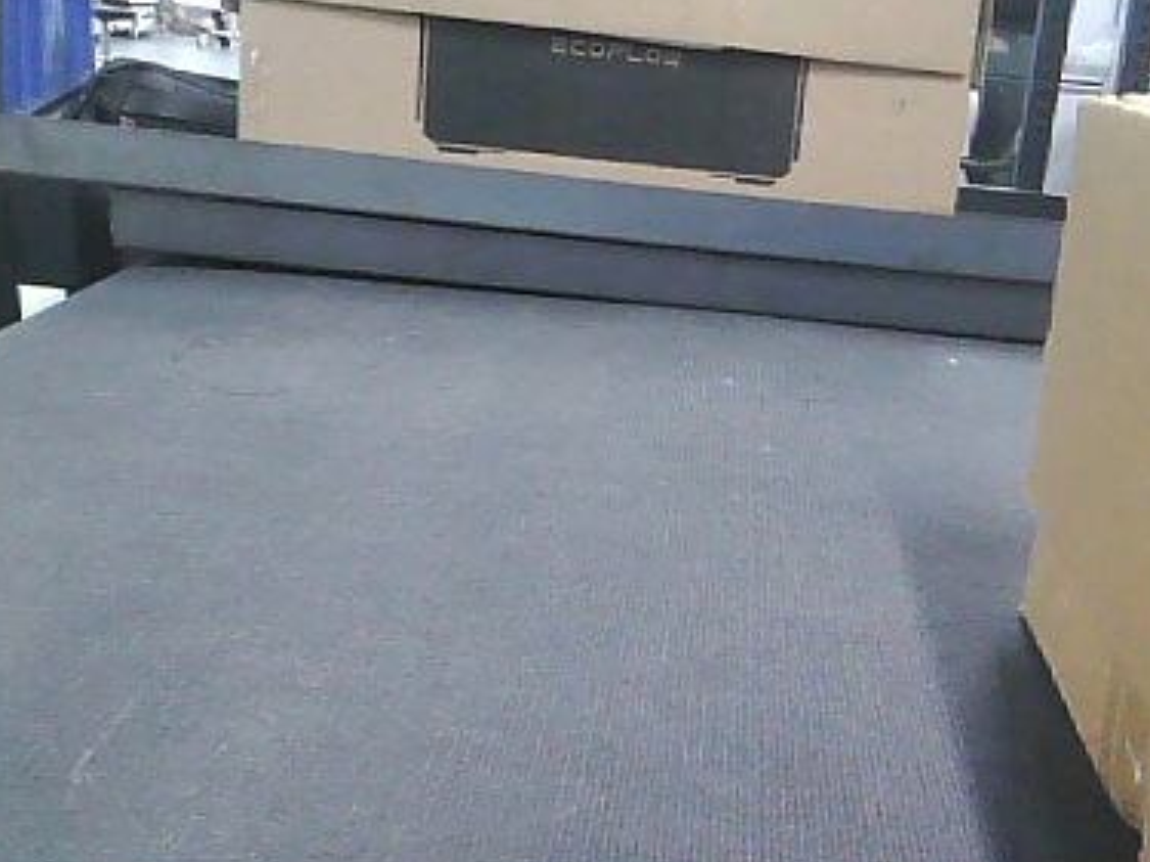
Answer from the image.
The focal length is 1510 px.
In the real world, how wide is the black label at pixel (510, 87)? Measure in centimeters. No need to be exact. 7 cm.
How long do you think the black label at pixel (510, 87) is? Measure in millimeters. 231 mm.
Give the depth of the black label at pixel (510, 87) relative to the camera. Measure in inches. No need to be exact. 37 in.
